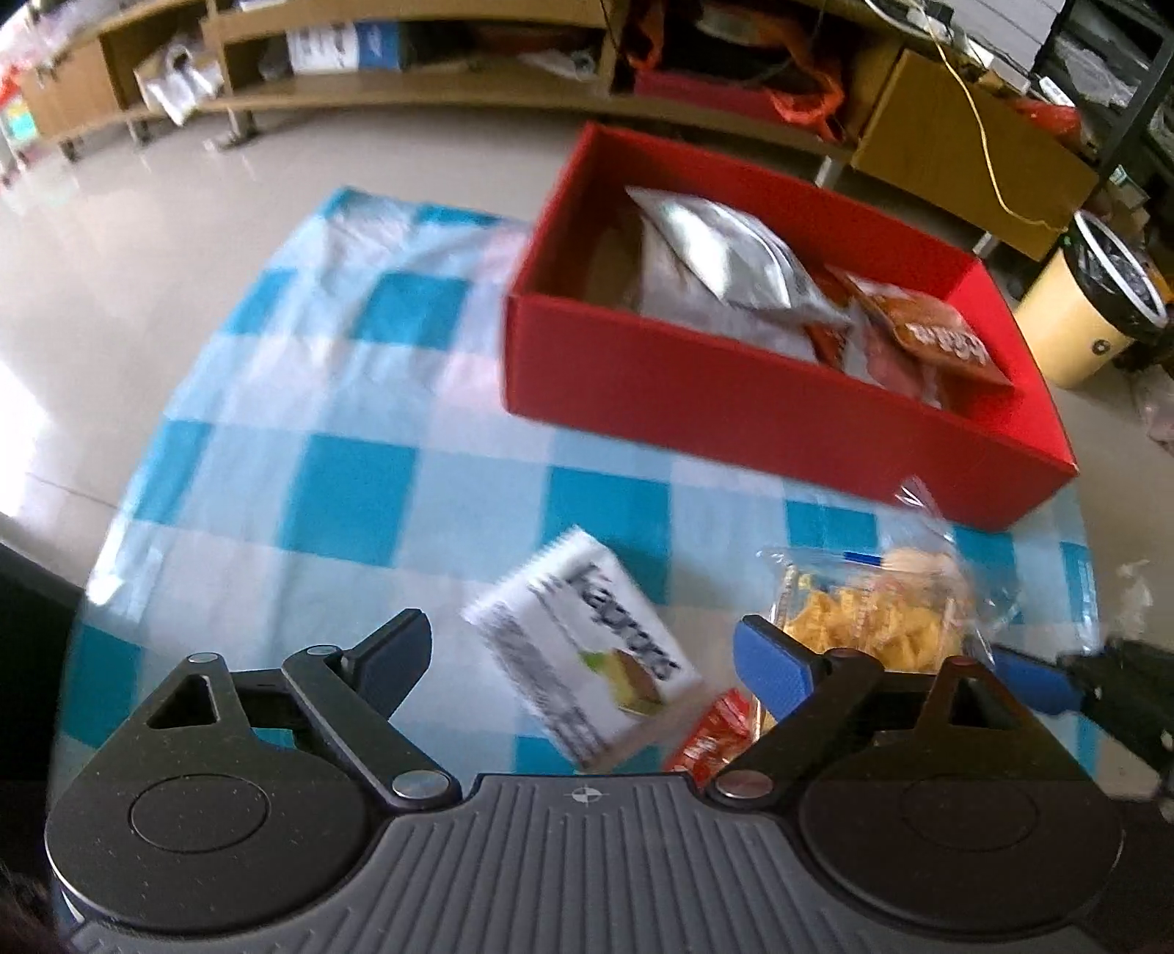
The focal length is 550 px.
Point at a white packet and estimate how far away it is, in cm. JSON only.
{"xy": [583, 649], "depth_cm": 18.7}
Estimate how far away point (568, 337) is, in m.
0.196
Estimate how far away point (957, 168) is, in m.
0.603
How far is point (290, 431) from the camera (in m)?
0.227
